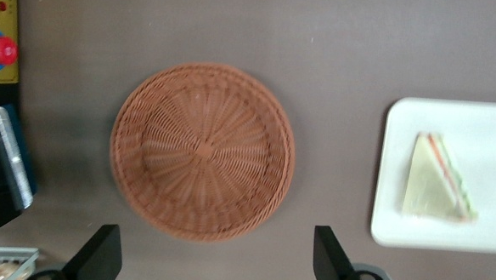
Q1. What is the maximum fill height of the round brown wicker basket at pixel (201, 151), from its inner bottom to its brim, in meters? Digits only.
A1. 0.05

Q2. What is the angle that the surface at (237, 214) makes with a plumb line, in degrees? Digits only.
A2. 40

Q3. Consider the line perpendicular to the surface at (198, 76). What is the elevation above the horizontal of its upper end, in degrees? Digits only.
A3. 33

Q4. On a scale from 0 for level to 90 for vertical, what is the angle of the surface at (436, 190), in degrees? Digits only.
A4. 0

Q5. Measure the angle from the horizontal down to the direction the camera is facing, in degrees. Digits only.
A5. 77

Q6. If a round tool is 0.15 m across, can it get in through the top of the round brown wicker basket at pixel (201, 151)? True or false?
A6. True

